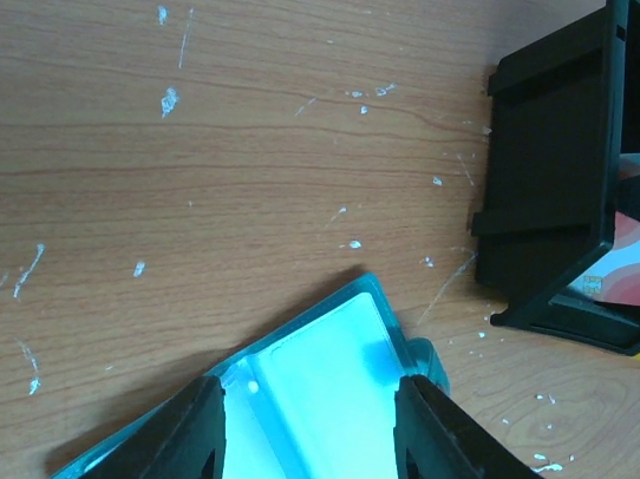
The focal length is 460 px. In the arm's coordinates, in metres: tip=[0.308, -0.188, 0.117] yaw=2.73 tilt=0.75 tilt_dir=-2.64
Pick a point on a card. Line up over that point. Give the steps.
Card: at (621, 279)
Spot straight below the gripper: (180, 353)
Error right in the picture: about 0.252 m
Error up in the picture: about 0.032 m
Picture right, in the arm's axes = (cos(yaw), sin(yaw)) = (cos(2.73), sin(2.73)) = (-0.916, 0.400)
Picture up, in the arm's axes = (-sin(yaw), cos(yaw)) = (-0.400, -0.916)
Move = error right * picture right + error up * picture up = 0.252 * (-0.916, 0.400) + 0.032 * (-0.400, -0.916) = (-0.244, 0.071) m
New position = tip + move = (0.308, -0.188) + (-0.244, 0.071) = (0.064, -0.117) m
Distance to move = sqrt((-0.244)^2 + 0.071^2) = 0.254 m
Lined up before the move (within 0.02 m)? 0.254 >= 0.02, so no
